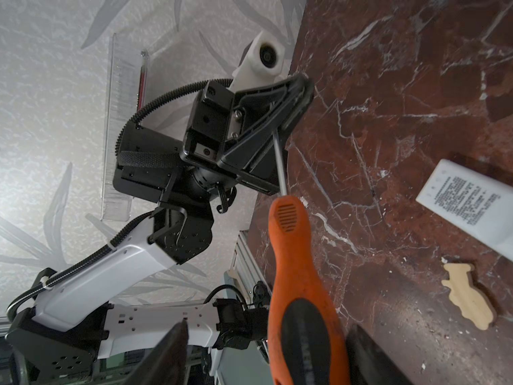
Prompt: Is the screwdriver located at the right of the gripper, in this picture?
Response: Yes.

